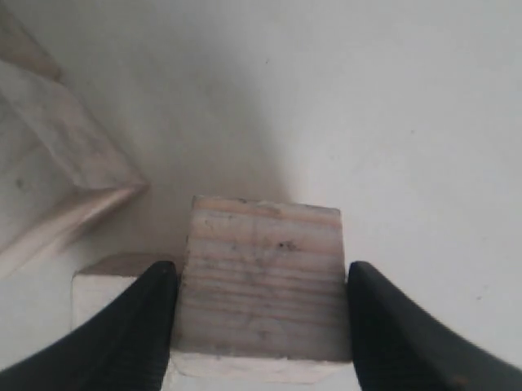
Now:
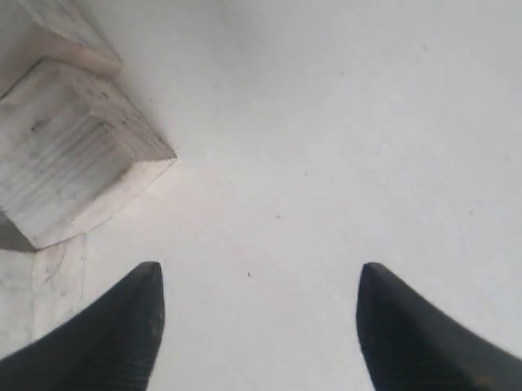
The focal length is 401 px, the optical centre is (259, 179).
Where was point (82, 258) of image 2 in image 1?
hidden
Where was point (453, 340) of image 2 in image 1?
on the gripper
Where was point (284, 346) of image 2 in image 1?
out of view
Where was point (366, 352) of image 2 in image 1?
on the gripper
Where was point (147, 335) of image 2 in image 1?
on the gripper
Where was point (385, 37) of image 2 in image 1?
[379, 135]
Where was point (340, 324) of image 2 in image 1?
out of view
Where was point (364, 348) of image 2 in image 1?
on the gripper
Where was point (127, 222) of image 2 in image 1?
hidden
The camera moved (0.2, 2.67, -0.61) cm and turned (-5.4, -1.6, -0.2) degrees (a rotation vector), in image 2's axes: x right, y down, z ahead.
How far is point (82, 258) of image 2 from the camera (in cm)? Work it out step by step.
In image 1: hidden, so can't triangulate
Depth by eye ≈ 20.6 cm
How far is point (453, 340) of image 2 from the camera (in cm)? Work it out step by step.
In image 1: it moves with the camera, so can't triangulate
Depth by eye ≈ 7.8 cm
